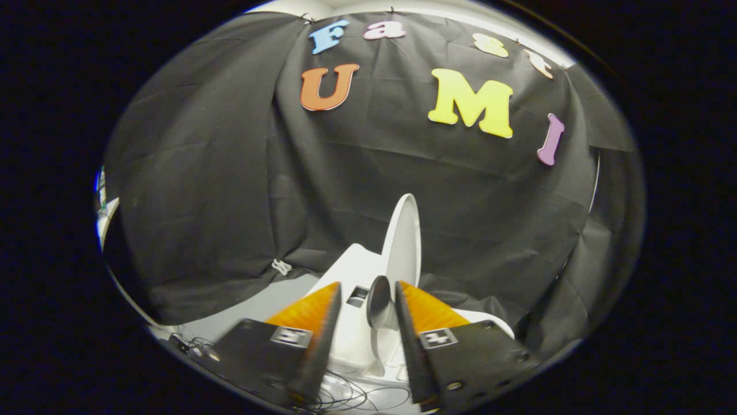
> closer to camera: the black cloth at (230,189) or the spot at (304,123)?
the black cloth at (230,189)
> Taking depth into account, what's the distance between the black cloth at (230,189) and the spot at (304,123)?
57 centimetres
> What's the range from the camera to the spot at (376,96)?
73 centimetres
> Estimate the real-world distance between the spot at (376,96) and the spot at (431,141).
36 centimetres
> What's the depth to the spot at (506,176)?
70 centimetres
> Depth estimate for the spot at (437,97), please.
65 centimetres
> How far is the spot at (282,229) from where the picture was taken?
105 centimetres
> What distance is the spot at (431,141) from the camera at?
75 centimetres
